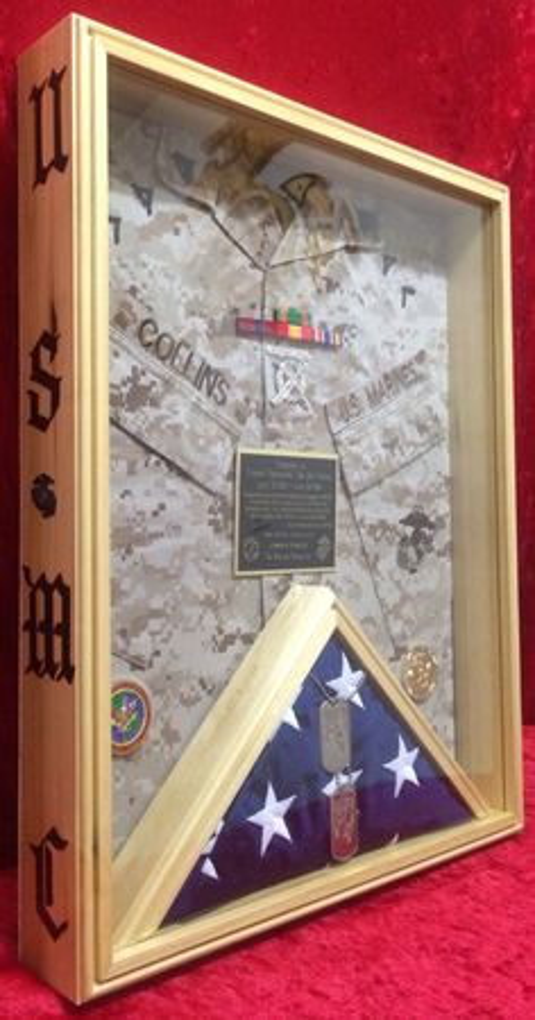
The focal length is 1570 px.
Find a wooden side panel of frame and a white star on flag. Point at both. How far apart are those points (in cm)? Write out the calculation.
Wooden side panel of frame: pixel (53, 513), depth ≈ 98.6 cm
White star on flag: pixel (273, 819), depth ≈ 107.3 cm
Offset in the image plane ≈ 25.2 cm
Depth offset = 107.3 - 98.6 = 8.7 cm
Total distance = sqrt(offset in the image plane^2 + depth offset^2) = sqrt(25.2^2 + 8.7^2) = 26.7 cm
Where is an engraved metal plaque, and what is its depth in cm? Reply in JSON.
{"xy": [284, 513], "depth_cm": 116.2}
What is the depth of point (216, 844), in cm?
103.9
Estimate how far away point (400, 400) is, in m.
1.250
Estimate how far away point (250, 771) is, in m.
1.063
